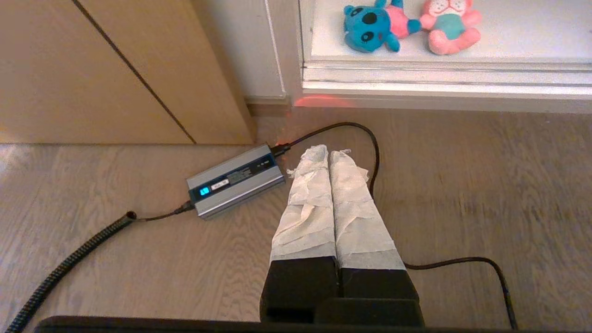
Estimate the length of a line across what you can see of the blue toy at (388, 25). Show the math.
Real span: about 19.8 cm
Opposite edges: (344, 27), (420, 24)
Span in pixels = sqrt((420 - 344)^2 + (27 - 24)^2) = 76 px
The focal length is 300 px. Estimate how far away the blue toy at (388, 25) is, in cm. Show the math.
Distance = focal length * real span / span in pixels = 300 * 19.8 / 76 = 78.2 cm
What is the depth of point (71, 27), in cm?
46.6
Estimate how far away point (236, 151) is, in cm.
83.6
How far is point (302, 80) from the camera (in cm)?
80.3
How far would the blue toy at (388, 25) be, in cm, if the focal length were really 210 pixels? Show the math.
Distance = focal length * real span / span in pixels = 210 * 19.8 / 76 = 54.7 cm
